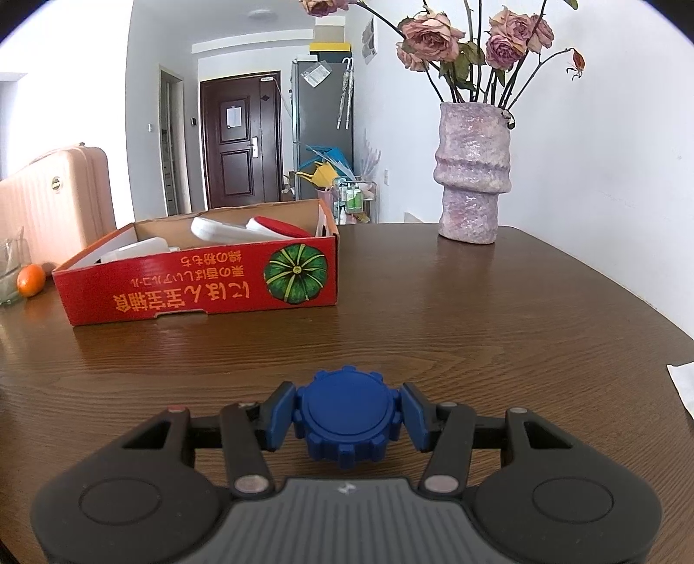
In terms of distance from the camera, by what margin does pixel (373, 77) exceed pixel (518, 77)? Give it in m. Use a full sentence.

How much farther pixel (373, 77) is than pixel (518, 77) from the camera: 1.26 metres.

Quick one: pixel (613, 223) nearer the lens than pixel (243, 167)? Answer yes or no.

yes

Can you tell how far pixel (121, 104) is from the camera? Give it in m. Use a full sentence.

From the lens, pixel (121, 104) is about 1.74 metres away.

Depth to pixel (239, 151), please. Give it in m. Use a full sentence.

Pixel (239, 151) has a depth from the camera of 4.04 metres.

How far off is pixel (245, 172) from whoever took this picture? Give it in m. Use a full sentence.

From the lens, pixel (245, 172) is about 4.20 metres away.

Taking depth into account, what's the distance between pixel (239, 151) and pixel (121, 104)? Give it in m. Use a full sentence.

Pixel (121, 104) lies at a distance from pixel (239, 151) of about 2.39 metres.

